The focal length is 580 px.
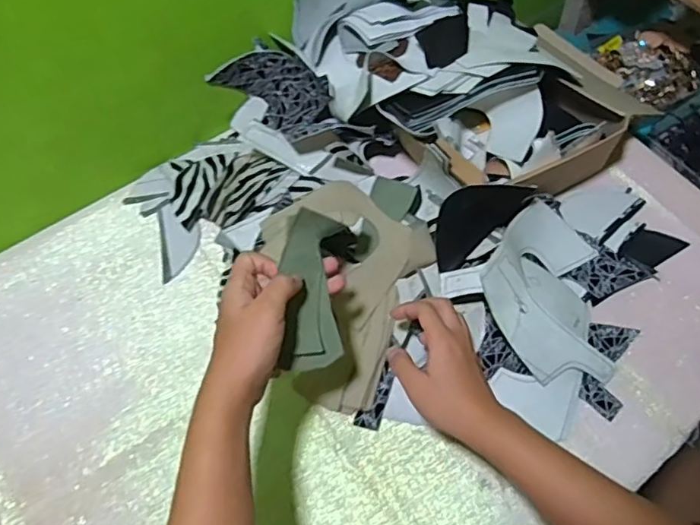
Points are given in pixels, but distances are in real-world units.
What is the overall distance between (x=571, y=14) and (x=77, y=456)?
945 mm

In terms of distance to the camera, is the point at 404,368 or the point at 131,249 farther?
the point at 131,249

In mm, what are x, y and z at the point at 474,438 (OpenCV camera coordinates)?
(100, 136, 468)

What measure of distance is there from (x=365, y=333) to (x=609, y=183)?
352mm

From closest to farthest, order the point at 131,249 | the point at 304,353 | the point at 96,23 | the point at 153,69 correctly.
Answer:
the point at 304,353, the point at 96,23, the point at 153,69, the point at 131,249

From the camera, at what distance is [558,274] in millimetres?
629

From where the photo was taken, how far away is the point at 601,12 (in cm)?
105.9

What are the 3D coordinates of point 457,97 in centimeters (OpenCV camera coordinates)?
(11.5, -17.5, 59.0)

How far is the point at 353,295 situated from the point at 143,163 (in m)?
0.31

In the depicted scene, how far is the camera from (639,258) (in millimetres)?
649

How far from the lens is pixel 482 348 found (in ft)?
1.97

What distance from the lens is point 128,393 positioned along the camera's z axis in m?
0.64

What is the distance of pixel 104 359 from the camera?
2.146ft

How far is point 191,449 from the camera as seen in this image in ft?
1.31

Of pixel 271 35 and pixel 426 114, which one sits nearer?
pixel 426 114

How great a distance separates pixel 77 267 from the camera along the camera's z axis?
27.47 inches

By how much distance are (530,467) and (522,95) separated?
37.7 cm

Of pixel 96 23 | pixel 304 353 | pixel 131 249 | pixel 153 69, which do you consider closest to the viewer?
pixel 304 353

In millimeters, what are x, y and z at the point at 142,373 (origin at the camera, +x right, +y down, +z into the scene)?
(-203, 106, 642)

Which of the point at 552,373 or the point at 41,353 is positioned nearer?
the point at 552,373

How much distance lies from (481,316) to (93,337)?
15.86 inches

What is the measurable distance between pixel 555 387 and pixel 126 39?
0.55 meters

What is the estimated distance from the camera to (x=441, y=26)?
61.1 centimetres
